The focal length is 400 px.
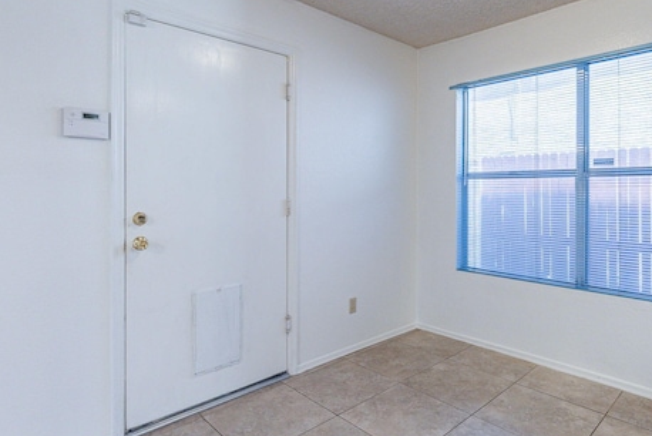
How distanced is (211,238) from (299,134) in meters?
0.90

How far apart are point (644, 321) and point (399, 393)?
156 centimetres

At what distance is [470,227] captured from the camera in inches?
126

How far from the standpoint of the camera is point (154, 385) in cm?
226

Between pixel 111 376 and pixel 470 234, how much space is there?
2.57m

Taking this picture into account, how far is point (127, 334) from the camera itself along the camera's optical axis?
216cm

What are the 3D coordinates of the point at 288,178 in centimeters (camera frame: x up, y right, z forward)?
(27, -24, 272)

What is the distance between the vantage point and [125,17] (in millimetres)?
2047

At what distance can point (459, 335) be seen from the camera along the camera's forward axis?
329 centimetres

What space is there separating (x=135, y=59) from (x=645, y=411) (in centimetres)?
335

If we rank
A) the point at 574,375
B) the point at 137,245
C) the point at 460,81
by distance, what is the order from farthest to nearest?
the point at 460,81 > the point at 574,375 > the point at 137,245

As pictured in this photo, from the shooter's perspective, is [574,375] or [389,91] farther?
[389,91]

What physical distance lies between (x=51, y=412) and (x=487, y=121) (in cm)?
316

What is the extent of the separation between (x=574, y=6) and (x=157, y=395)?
3.47 meters

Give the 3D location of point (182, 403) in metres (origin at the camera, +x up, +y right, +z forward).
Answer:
(-1.01, -0.76, 2.37)

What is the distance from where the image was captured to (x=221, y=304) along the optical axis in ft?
8.07

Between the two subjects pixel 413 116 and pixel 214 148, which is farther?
pixel 413 116

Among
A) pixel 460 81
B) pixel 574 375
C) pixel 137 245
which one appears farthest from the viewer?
pixel 460 81

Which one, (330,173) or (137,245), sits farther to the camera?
(330,173)

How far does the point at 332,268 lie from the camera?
298cm

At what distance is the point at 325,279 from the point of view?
2.95m

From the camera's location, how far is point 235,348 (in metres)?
2.53

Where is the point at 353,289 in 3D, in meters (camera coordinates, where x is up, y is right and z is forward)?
(-0.55, 0.23, 3.13)
